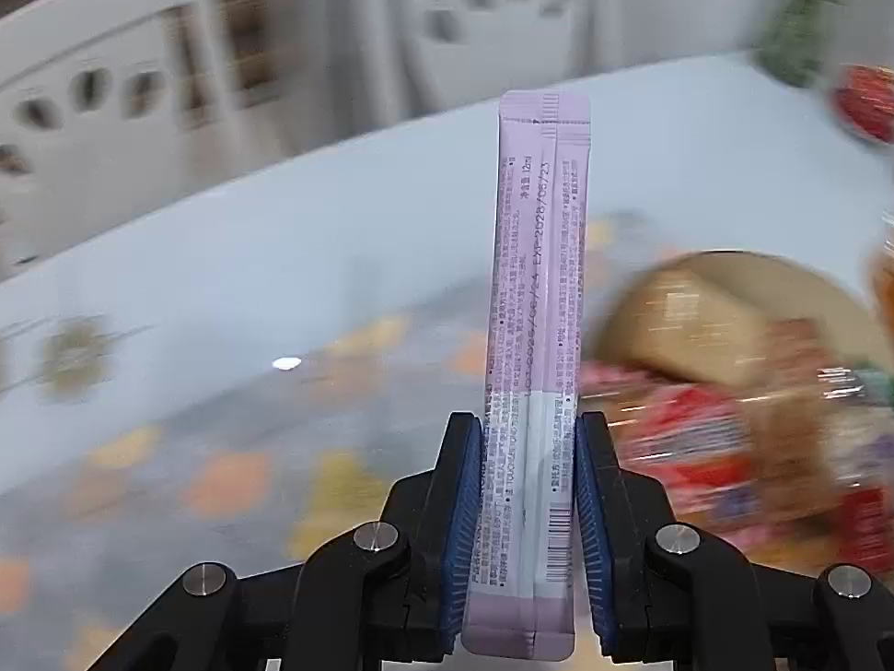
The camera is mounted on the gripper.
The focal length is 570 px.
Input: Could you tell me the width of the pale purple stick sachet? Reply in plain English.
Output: roughly 0.018 meters
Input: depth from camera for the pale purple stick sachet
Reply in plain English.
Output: About 0.104 meters.
